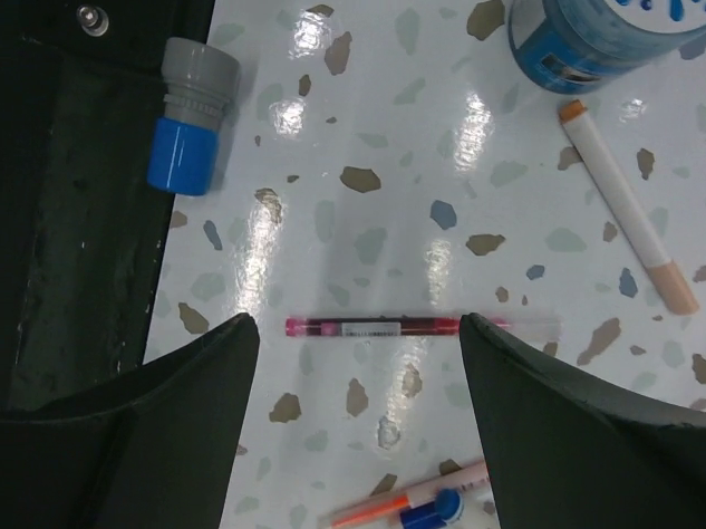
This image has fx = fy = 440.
How far away from the viewer does the blue-white roll seen at (598,35) sit? 156 mm.
Tell me how far into the scene the orange-tipped white pen seen at (626,208) sits, measured from the camera. 214 mm.
From the camera, how far is the thin red-pink pen seen at (375,326)? 224 mm.
Give me the depth of the point at (665,126). 215 mm.
What's the distance to the blue-capped stick seen at (191,118) from the camera position? 197 mm.
